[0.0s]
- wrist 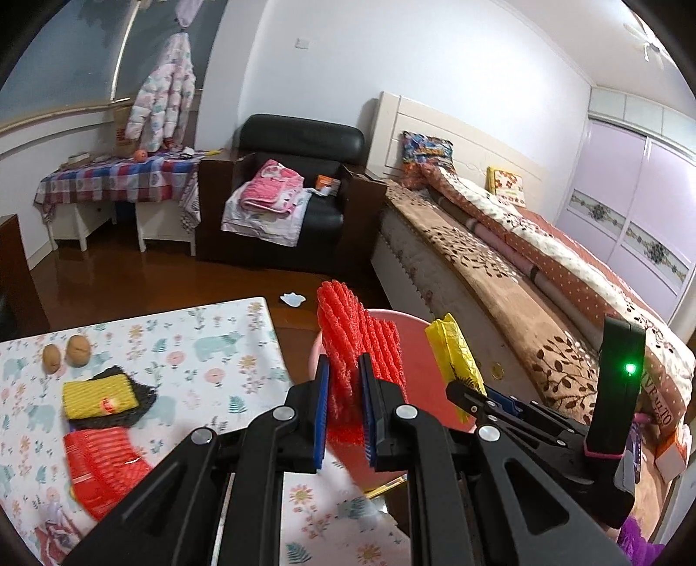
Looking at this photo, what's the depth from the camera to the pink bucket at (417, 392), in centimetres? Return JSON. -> {"value_cm": 41.6}
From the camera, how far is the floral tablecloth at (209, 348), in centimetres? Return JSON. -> {"value_cm": 30.0}
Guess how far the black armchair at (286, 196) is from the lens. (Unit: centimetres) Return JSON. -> {"value_cm": 114.9}
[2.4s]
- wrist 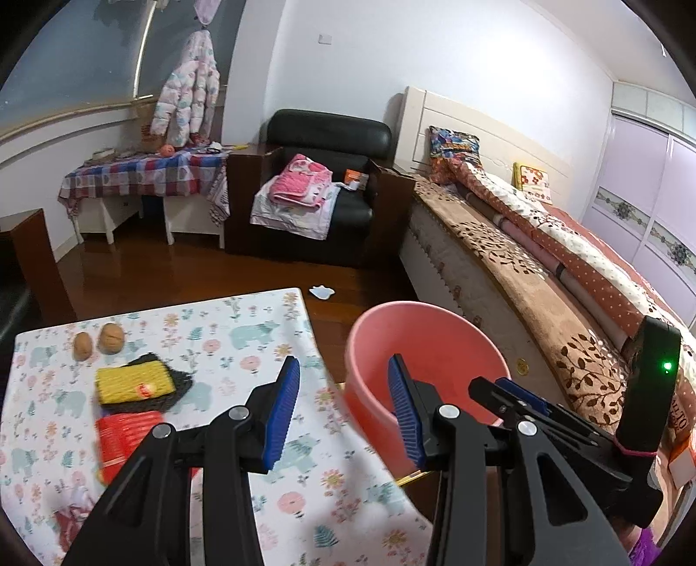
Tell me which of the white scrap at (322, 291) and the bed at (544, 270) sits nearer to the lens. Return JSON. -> {"value": "bed"}
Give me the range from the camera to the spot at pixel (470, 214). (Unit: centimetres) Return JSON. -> {"value_cm": 102.0}
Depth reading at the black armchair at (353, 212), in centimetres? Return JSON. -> {"value_cm": 123.8}
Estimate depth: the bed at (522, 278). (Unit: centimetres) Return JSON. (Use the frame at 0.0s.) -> {"value_cm": 70.6}
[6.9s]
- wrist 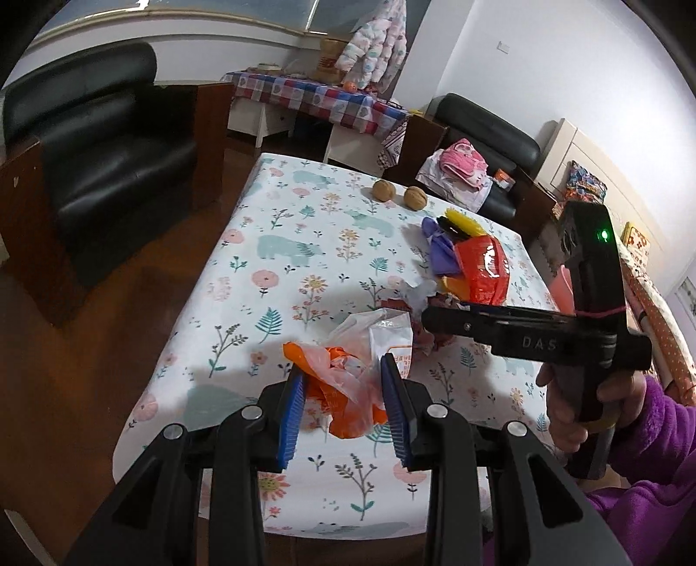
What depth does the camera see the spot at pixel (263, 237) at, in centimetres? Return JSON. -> {"value_cm": 25.4}
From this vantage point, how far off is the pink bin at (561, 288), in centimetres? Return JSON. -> {"value_cm": 36.2}
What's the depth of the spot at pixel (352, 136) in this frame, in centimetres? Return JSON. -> {"value_cm": 136.9}
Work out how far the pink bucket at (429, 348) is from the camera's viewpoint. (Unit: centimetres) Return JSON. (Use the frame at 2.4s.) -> {"value_cm": 41.9}
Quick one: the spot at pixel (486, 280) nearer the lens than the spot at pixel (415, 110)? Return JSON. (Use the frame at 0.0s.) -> {"value": true}
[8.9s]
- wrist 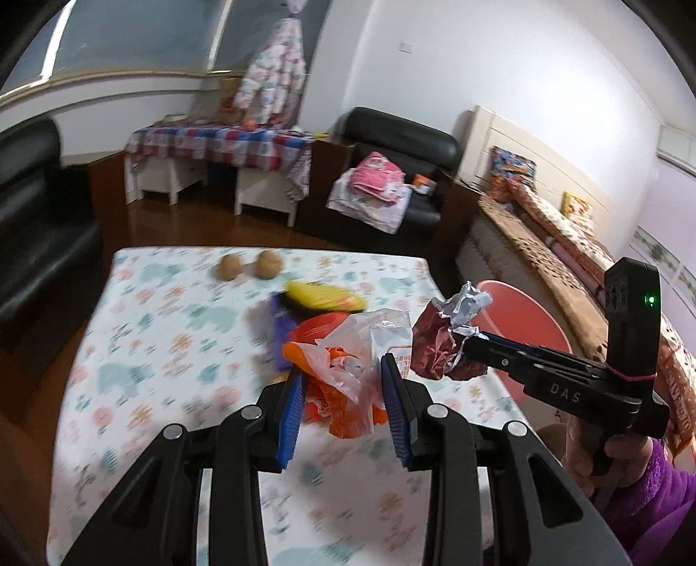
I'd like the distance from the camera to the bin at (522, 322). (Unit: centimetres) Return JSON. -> {"value_cm": 46.2}
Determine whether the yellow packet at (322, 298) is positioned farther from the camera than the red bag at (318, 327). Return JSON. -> {"value": true}
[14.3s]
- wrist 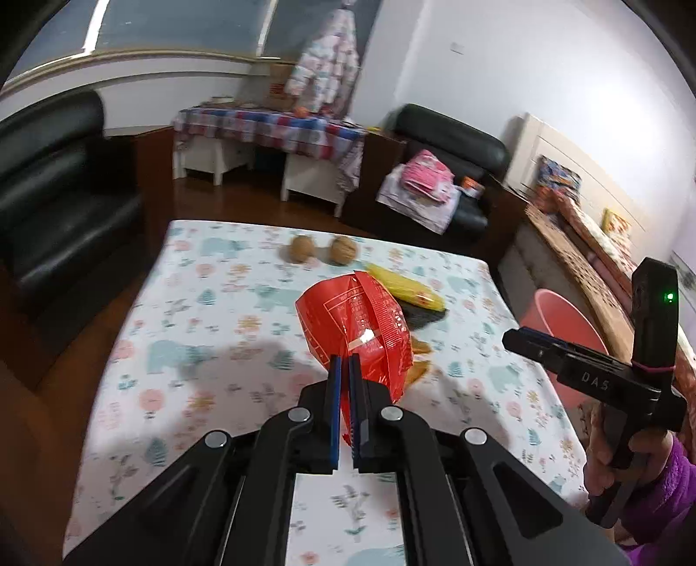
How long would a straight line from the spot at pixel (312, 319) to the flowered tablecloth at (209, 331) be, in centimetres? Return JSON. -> {"value_cm": 14.5}
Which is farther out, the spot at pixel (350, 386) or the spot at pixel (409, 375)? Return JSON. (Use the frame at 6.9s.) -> {"value": "spot at pixel (409, 375)"}
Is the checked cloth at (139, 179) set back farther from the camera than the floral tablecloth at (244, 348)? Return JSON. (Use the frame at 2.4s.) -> {"value": true}
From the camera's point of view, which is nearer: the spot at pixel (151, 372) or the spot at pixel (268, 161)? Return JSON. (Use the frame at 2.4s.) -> {"value": "spot at pixel (151, 372)"}
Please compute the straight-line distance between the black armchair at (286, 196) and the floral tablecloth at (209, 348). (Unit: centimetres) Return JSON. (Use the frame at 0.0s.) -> {"value_cm": 100.1}
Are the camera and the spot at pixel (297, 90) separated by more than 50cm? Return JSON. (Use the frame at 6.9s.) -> {"value": true}
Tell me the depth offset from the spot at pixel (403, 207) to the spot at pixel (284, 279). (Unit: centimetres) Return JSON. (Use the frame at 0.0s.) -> {"value_cm": 17.6}
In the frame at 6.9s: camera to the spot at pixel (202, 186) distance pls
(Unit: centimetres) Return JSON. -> {"value_cm": 89.2}
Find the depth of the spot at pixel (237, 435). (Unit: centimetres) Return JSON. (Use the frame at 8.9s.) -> {"value_cm": 6.3}
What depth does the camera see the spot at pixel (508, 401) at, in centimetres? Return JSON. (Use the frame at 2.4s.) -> {"value_cm": 14.7}
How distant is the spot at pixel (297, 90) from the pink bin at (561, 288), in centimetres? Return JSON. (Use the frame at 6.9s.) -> {"value_cm": 162.4}
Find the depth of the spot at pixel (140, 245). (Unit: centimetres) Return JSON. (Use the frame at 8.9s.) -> {"value_cm": 109.8}
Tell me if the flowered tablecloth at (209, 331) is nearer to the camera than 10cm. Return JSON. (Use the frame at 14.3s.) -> {"value": false}
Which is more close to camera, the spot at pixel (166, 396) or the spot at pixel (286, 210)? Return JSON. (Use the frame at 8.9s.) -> {"value": "spot at pixel (166, 396)"}
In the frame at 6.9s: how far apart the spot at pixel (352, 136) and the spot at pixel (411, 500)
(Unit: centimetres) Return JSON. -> {"value_cm": 163.1}
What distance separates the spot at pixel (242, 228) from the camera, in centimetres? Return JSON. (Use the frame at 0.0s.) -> {"value_cm": 114.4}
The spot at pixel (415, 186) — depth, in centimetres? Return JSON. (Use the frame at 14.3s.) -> {"value_cm": 117.9}
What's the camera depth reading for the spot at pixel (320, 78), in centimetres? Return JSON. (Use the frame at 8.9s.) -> {"value_cm": 141.9}
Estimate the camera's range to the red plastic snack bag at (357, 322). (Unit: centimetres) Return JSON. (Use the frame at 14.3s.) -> {"value_cm": 13.3}
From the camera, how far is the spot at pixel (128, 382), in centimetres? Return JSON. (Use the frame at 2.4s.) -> {"value_cm": 17.6}
